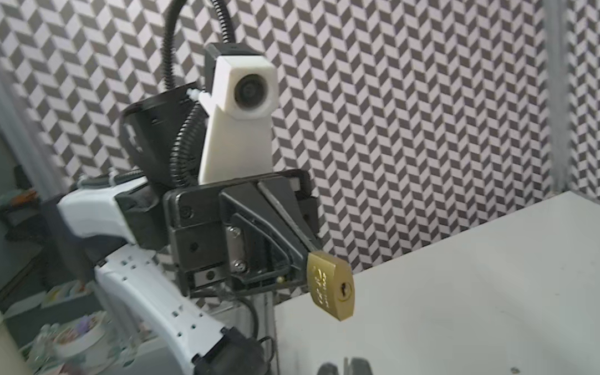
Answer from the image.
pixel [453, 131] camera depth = 78 centimetres.
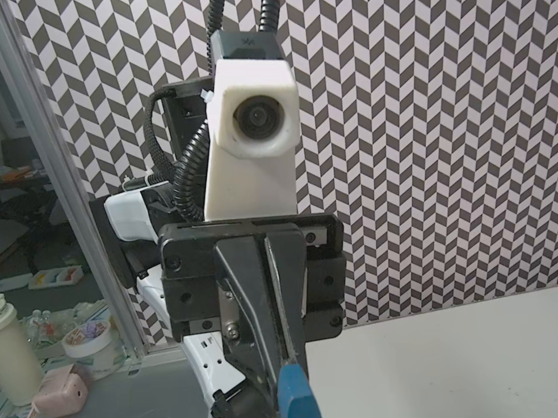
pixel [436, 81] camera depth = 67 centimetres.
